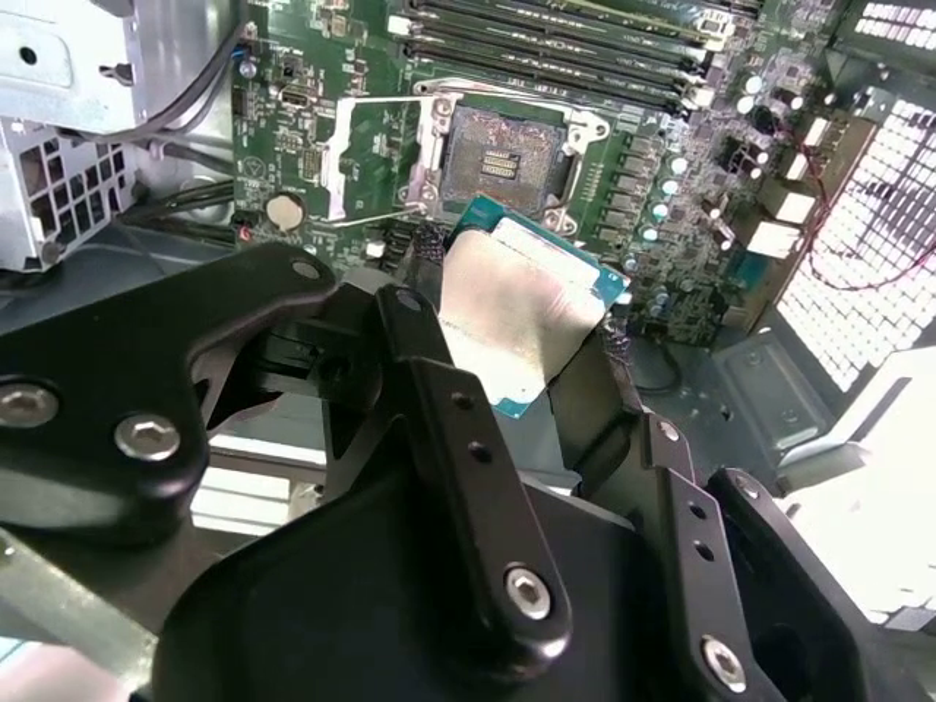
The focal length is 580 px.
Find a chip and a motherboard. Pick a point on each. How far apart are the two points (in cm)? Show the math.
Chip: at (502, 157), depth ≈ 30.9 cm
Motherboard: at (625, 123), depth ≈ 29.9 cm
Difference across the image ≈ 6.5 cm
Depth difference = 30.9 − 29.9 = 1.0 cm
Straight-line distance = √(difference across the image² + depth difference²) = √(6.5² + 1.0²) = 6.6 cm
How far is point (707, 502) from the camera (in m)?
0.097
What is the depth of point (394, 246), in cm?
33.8
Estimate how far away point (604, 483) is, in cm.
11.8
